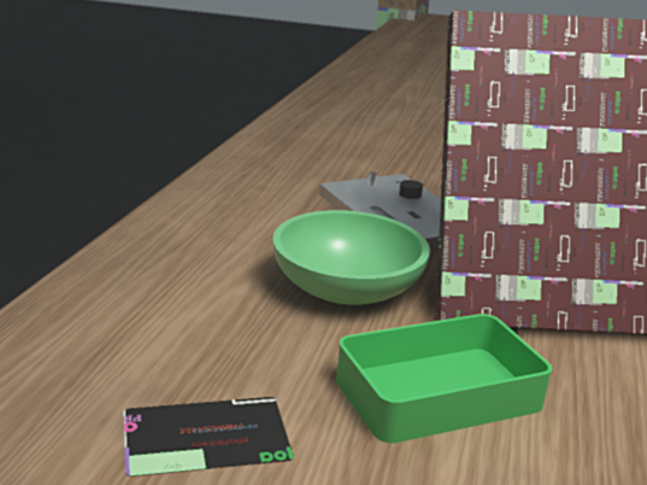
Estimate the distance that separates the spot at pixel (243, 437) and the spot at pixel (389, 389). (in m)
0.096 meters.
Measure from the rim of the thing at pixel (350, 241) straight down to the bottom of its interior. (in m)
0.036 meters.
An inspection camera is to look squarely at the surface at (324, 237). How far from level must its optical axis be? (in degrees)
34 deg.
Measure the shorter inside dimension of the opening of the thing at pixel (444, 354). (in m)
0.063 meters.
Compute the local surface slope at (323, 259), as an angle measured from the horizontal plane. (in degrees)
34 deg.
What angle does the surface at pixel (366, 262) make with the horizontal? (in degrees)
34 deg.
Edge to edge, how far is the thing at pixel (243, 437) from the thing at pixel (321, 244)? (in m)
0.094 meters.
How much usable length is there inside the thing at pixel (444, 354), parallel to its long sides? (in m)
0.105 meters.
